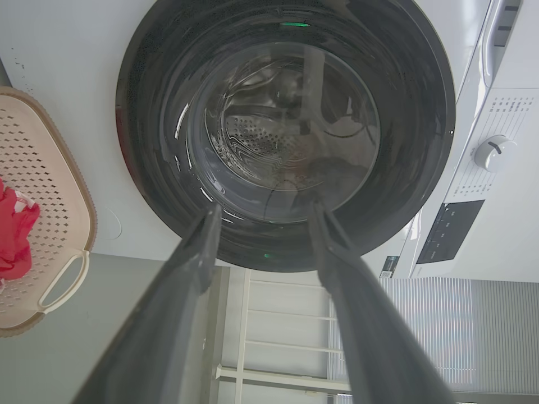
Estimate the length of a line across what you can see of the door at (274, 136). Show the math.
True span ≈ 49.0 cm
Endpoints: (119, 136), (452, 136)
Apparent span = 452 - 119 = 333 px
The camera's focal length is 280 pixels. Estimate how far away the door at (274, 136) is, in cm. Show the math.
Distance from the camera = focal length · true span / apparent span = 280 · 49.0 / 333 = 41.2 cm
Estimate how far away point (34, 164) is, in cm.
43.6
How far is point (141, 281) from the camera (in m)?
0.927
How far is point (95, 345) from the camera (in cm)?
72.1
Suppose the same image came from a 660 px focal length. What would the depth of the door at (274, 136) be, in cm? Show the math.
Distance from the camera = focal length · true span / apparent span = 660 · 49.0 / 333 = 97.1 cm
